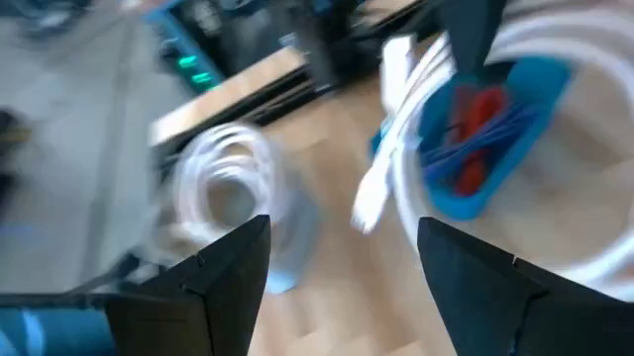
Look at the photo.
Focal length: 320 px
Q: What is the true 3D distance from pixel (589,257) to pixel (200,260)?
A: about 1.1 feet
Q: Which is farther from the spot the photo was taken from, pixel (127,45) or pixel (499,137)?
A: pixel (127,45)
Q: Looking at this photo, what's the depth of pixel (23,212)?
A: about 8.1 feet
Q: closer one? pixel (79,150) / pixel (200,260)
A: pixel (200,260)
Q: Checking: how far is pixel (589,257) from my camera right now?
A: about 0.9 feet
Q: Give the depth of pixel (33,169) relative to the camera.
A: about 9.1 feet
